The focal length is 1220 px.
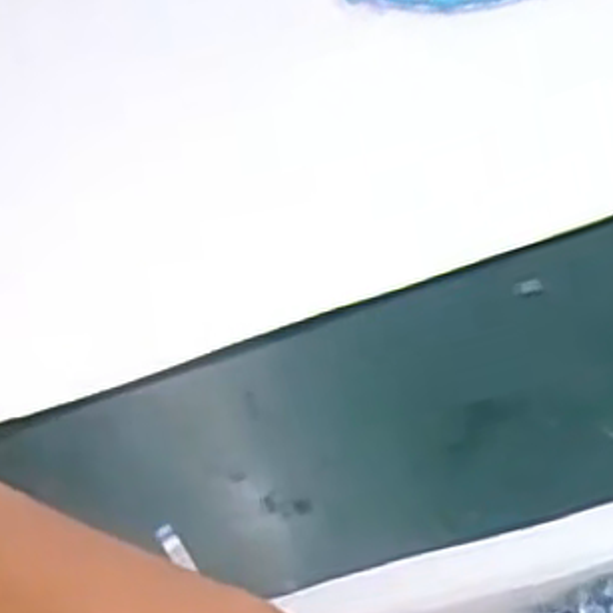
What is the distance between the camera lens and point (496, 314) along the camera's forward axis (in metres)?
0.503

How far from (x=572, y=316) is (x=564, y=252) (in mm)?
29

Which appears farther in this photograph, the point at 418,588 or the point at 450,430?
the point at 450,430

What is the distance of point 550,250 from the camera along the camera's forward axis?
0.517 m

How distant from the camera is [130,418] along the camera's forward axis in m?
0.488

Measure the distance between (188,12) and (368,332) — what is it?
2.617 ft

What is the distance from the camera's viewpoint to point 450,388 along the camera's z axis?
0.491 m

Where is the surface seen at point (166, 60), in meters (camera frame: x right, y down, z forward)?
(-0.143, -0.250, 1.238)

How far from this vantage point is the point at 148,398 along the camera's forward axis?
48.9cm

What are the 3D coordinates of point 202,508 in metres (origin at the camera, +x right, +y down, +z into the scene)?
(-0.040, 0.078, 0.467)

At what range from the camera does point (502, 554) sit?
16.57 inches

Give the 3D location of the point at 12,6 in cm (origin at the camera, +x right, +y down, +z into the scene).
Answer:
(-28.3, -28.9, 116.0)

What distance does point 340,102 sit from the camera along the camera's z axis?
1.319 meters

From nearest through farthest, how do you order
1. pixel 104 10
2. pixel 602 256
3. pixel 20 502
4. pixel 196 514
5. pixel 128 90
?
1. pixel 20 502
2. pixel 196 514
3. pixel 602 256
4. pixel 104 10
5. pixel 128 90

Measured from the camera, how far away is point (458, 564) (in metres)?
0.417

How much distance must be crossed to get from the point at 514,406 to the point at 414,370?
0.042m

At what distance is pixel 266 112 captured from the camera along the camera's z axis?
4.254 ft

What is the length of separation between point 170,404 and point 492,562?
0.144 meters

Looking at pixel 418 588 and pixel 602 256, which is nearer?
pixel 418 588

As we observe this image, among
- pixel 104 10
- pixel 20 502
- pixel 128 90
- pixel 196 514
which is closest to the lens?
pixel 20 502

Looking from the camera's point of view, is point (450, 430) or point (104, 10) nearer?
point (450, 430)

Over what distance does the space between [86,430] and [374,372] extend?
11.8 cm

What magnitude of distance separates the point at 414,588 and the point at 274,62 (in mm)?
918
